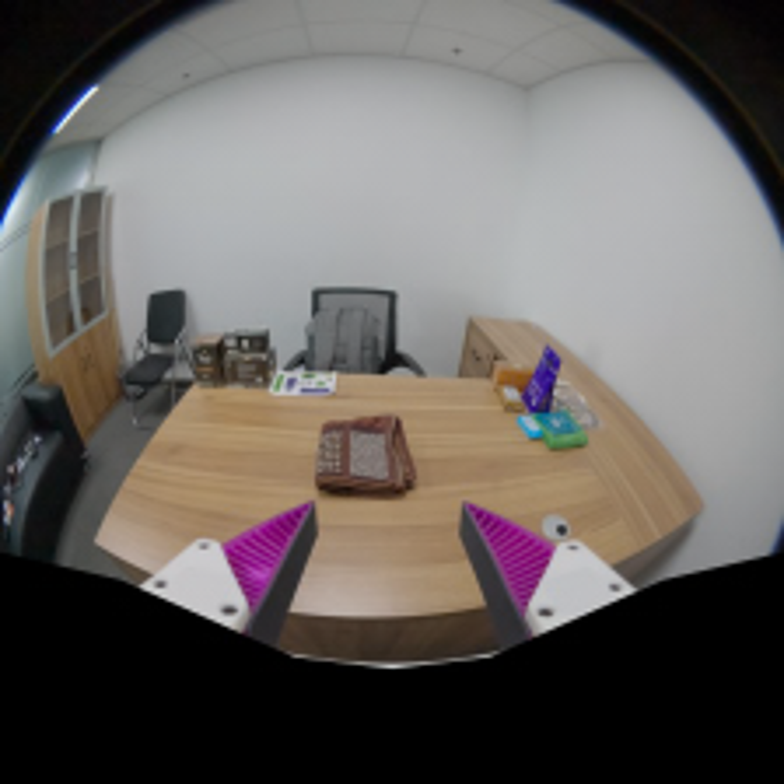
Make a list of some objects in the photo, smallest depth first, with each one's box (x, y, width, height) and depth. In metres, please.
- brown folded cloth: [315, 416, 101, 78], 0.605 m
- green packet: [532, 410, 56, 38], 0.744 m
- small cardboard box: [192, 336, 32, 32], 0.757 m
- blue packet: [518, 416, 24, 25], 0.767 m
- dark brown box: [231, 326, 39, 28], 0.788 m
- small cardboard box: [192, 364, 32, 24], 0.802 m
- dark brown box: [224, 350, 46, 38], 0.810 m
- blue packet: [522, 346, 38, 67], 0.826 m
- gray backpack: [304, 308, 78, 66], 1.317 m
- black office chair: [284, 287, 140, 91], 1.448 m
- wooden cabinet: [458, 318, 50, 60], 1.497 m
- black office chair: [122, 290, 70, 137], 1.860 m

